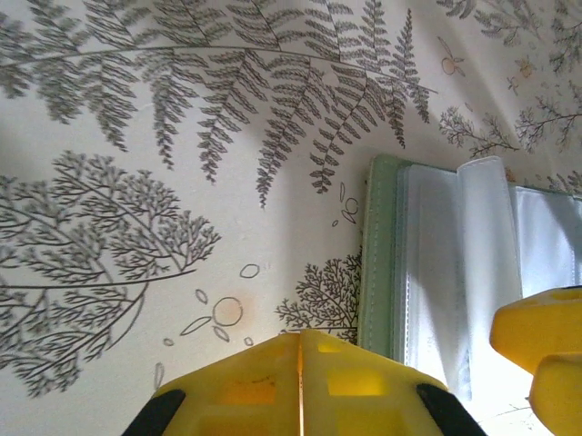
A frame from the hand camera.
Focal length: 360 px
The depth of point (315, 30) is 128 mm.
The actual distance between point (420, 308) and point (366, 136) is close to 69 mm.
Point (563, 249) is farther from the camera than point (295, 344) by 108 mm.
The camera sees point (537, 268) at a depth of 179 mm.
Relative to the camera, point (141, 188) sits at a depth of 98 mm.
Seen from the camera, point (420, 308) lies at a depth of 137 mm.
